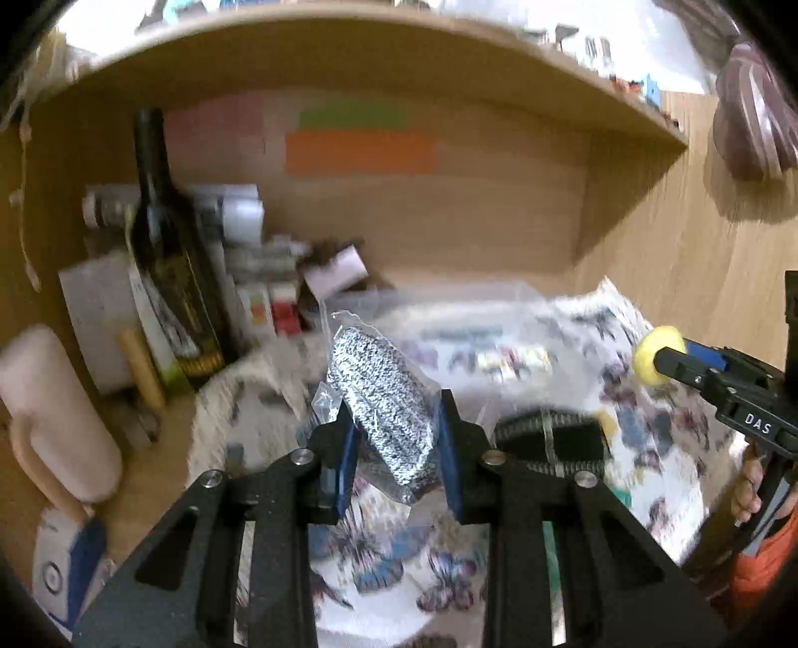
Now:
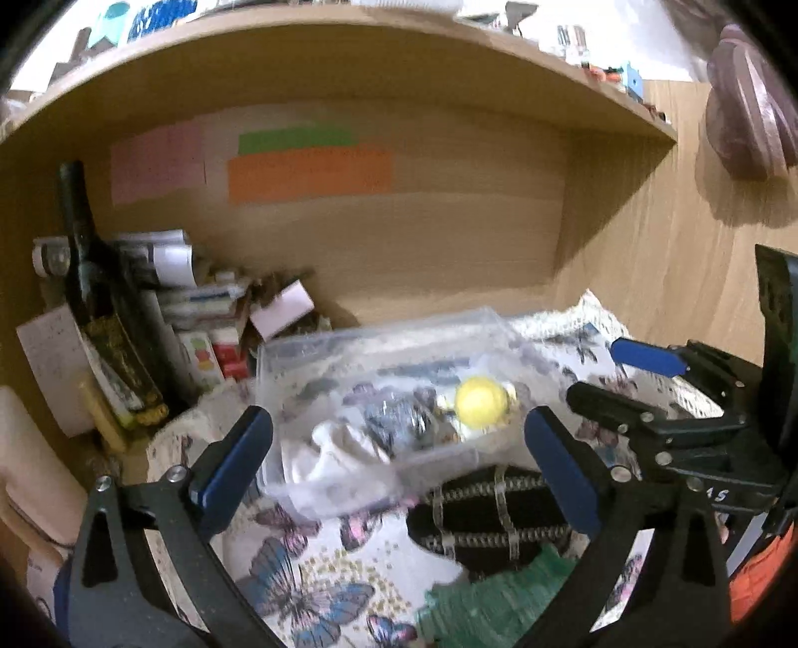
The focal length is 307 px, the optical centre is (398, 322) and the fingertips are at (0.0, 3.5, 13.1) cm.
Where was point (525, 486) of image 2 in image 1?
[569, 422]
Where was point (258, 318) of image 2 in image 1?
[313, 279]
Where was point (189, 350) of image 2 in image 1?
[245, 305]
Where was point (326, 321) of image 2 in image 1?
[374, 288]
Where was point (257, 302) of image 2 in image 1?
[314, 263]
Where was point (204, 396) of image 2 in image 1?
[254, 352]
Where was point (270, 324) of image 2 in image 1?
[324, 285]
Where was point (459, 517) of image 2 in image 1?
[512, 449]
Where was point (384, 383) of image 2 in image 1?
[427, 346]
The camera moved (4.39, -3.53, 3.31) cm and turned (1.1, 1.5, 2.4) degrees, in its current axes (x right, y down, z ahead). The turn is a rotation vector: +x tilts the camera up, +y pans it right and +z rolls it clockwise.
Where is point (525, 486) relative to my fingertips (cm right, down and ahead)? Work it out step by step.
Match in image 1: (569, 422)
Lens distortion: too large to triangulate
Depth by eye ≈ 17.4 cm
Right of the camera ≈ 8.6 cm
Down from the camera ≈ 11.1 cm
From the fingertips = (right, down, depth) − fingertips = (8.6, 11.1, 17.4) − (0.0, 3.5, 13.1) = (8.6, 7.6, 4.3) cm
If I closed now, would that point be between the fingertips? no
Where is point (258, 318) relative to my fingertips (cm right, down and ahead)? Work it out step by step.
Match in image 1: (313, 279)
Lens distortion: too large to triangulate
Depth by eye ≈ 32.1 cm
Right of the camera ≈ -15.8 cm
Down from the camera ≈ -0.4 cm
From the fingertips = (right, down, depth) − fingertips = (-15.8, -0.4, 32.1) − (0.0, 3.5, 13.1) = (-15.8, -3.9, 19.0) cm
If I closed now, would that point be between the fingertips? no
